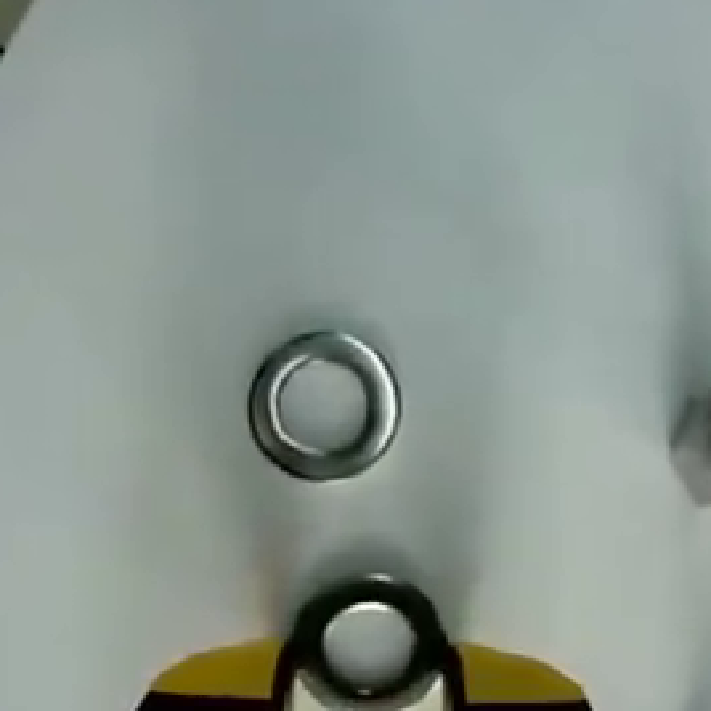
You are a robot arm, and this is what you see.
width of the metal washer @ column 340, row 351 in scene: 3.5 cm
